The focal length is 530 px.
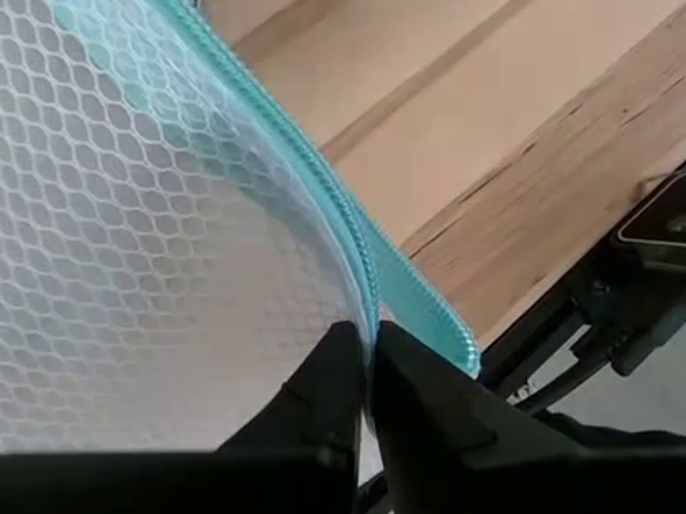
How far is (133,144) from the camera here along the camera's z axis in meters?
0.13

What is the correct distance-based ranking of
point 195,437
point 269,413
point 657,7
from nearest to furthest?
point 269,413 < point 195,437 < point 657,7

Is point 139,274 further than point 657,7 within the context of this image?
No

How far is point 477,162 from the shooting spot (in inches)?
7.71

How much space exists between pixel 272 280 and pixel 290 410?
68mm

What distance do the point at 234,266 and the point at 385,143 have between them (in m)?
0.08

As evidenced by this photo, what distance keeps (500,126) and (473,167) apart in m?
0.02

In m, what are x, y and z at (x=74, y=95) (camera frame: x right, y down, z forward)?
(-0.065, -0.039, 0.125)

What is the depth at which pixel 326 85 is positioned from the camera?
0.18 m

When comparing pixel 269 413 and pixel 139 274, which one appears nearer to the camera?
pixel 269 413

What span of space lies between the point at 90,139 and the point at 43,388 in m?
0.07

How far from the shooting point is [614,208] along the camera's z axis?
213 mm

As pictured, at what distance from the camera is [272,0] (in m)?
0.17

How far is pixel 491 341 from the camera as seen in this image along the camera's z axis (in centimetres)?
19.9

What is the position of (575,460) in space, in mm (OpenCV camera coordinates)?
(16, 14, 38)

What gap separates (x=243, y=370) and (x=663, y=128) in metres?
0.19

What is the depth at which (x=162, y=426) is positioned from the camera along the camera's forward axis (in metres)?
0.15

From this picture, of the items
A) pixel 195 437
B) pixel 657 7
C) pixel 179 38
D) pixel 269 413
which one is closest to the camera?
pixel 269 413

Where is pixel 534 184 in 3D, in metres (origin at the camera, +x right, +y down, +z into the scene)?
(0.072, -0.027, 0.203)

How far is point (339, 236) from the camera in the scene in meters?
0.11

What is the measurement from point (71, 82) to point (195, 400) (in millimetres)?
89

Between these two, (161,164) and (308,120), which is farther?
(308,120)

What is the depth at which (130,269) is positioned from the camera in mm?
136
